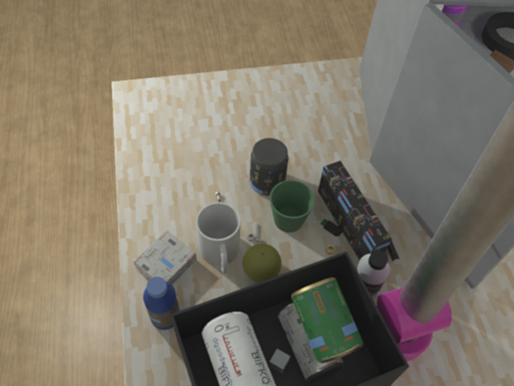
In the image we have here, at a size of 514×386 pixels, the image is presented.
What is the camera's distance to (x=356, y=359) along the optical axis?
899 millimetres

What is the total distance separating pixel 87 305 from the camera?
1.78m

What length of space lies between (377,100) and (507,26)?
293mm

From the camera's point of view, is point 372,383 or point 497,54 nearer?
point 372,383

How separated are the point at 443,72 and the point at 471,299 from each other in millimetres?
416

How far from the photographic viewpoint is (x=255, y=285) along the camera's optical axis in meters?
0.84

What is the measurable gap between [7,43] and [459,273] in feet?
7.83

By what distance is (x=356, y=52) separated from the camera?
2.49 metres

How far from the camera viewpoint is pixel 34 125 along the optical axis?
2184 millimetres

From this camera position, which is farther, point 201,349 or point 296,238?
point 296,238

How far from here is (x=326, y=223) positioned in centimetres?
103.2

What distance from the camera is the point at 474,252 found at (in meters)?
0.62

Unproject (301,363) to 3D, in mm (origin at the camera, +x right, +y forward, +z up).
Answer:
(71, 849, -270)

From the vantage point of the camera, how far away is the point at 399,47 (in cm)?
95.4

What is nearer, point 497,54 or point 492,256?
point 492,256

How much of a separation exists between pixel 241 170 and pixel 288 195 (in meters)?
0.13

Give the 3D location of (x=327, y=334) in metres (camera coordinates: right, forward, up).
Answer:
(0.102, 0.777, -0.204)
